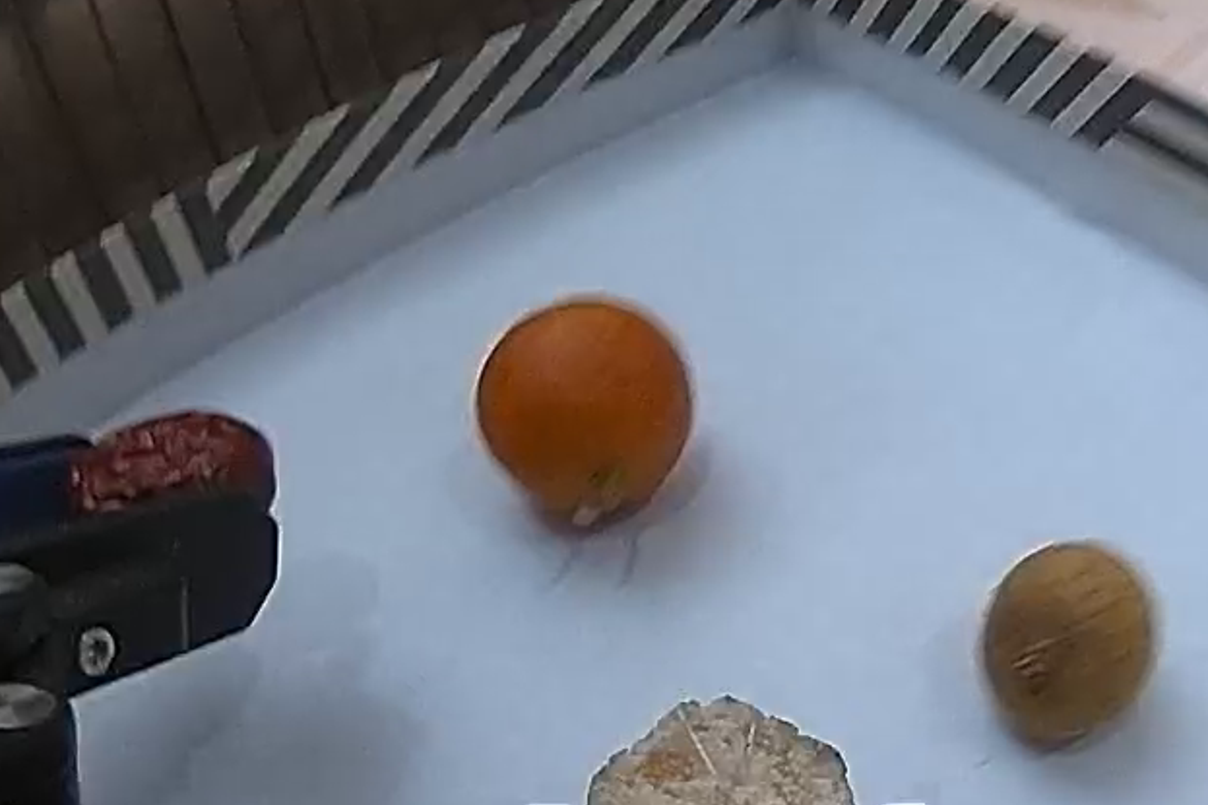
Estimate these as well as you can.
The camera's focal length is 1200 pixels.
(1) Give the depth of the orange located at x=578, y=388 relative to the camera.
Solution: 16.6 cm.
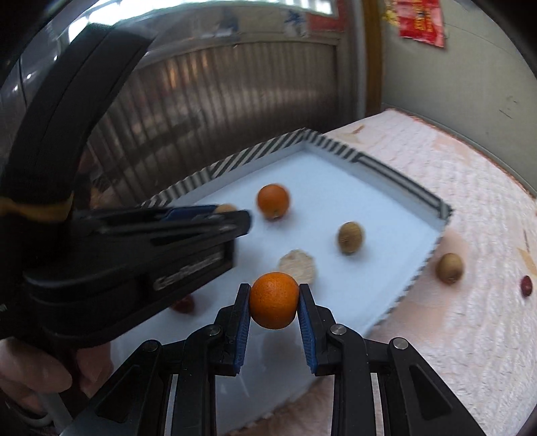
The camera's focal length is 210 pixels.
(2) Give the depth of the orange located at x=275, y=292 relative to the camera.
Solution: 10.3 cm.
